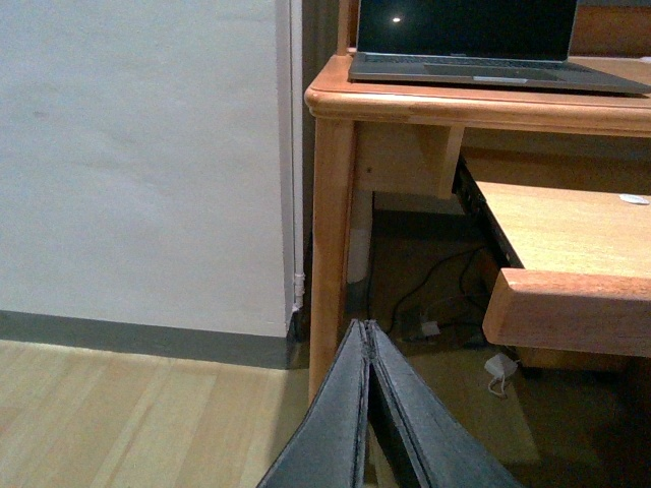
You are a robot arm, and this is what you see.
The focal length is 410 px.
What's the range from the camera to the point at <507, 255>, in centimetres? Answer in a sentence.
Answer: The point at <507, 255> lies at roughly 29.1 cm from the camera.
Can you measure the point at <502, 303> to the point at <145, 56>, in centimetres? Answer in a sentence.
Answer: distance from the point at <502, 303> to the point at <145, 56> is roughly 67.1 cm
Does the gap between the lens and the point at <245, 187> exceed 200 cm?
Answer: No
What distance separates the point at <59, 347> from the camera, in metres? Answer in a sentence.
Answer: The distance between the lens and the point at <59, 347> is 1.041 m.
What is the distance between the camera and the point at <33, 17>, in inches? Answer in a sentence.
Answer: The depth of the point at <33, 17> is 25.2 in.
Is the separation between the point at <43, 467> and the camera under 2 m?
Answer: Yes
